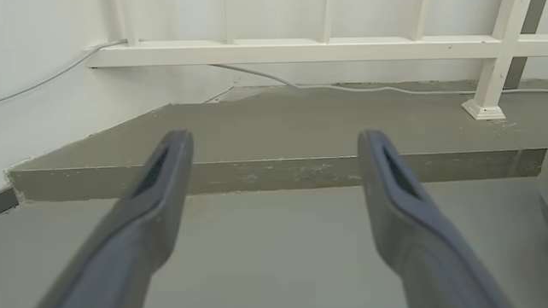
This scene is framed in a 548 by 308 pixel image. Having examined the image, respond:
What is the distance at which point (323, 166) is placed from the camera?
0.831 metres

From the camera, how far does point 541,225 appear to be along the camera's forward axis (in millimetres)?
783

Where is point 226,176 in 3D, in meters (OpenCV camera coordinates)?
(-0.094, 0.042, 0.818)

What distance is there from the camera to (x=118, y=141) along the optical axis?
0.854 metres

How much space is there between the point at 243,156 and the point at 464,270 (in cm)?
75.1

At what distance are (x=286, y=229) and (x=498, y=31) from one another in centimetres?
61.0

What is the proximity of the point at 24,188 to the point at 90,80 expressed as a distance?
0.244m

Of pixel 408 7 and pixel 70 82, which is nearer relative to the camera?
pixel 70 82

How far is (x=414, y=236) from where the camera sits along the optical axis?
84 millimetres

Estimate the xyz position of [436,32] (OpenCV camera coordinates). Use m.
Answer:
(0.431, -0.324, 1.095)

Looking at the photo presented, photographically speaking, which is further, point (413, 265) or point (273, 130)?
point (273, 130)

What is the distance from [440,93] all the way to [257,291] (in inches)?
27.63

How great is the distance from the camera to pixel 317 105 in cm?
99.8

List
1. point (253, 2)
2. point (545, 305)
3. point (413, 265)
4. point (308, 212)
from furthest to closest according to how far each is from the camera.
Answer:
point (253, 2)
point (308, 212)
point (545, 305)
point (413, 265)

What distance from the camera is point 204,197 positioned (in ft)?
2.716

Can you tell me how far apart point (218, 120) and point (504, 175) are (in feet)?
2.046

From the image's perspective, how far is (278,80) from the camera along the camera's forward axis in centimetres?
105.4

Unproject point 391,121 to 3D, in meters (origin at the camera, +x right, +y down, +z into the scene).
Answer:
(0.262, -0.074, 0.939)

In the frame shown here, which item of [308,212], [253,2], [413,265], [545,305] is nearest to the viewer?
[413,265]

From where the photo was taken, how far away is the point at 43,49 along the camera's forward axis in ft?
2.310

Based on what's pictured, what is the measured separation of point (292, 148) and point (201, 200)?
0.683 feet

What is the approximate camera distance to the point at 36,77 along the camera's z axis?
2.351 ft

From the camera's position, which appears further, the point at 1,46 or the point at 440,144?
the point at 440,144
